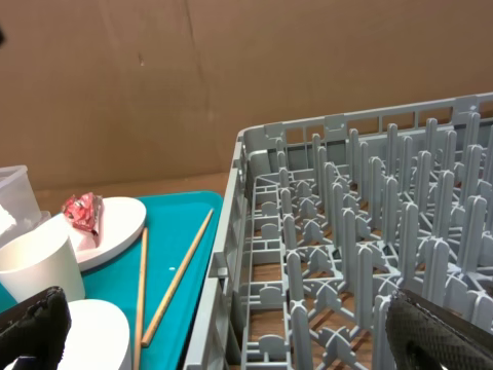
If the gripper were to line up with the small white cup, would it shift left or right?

left

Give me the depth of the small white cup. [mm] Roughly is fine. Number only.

313

